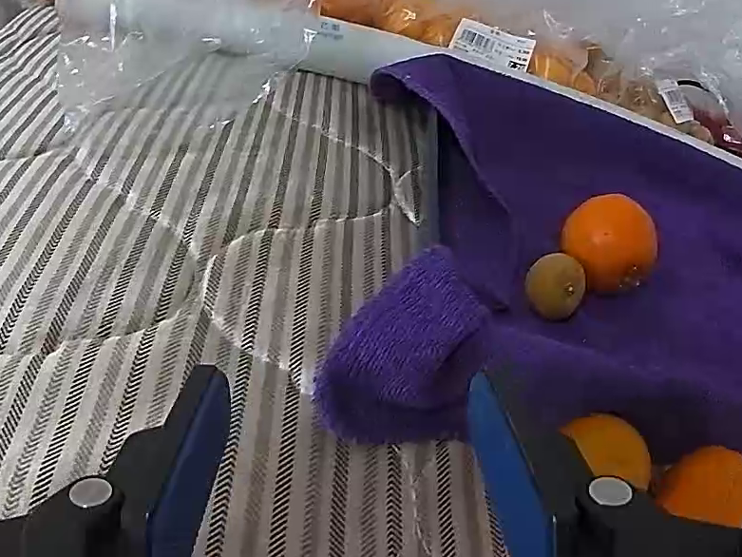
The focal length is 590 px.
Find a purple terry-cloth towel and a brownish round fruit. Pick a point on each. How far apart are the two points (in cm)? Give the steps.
Purple terry-cloth towel: pixel (715, 353), depth ≈ 22.8 cm
Brownish round fruit: pixel (557, 280), depth ≈ 21.2 cm
Gap in the image plane ≈ 9.7 cm
Depth gap = 22.8 - 21.2 = 1.6 cm
Total distance = sqrt(gap in the image plane^2 + depth gap^2) = sqrt(9.7^2 + 1.6^2) = 9.8 cm
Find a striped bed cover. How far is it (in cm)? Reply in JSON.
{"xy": [3, 297], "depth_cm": 17.0}
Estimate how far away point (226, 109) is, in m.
0.290
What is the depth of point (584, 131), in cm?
32.2
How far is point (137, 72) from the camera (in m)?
0.235
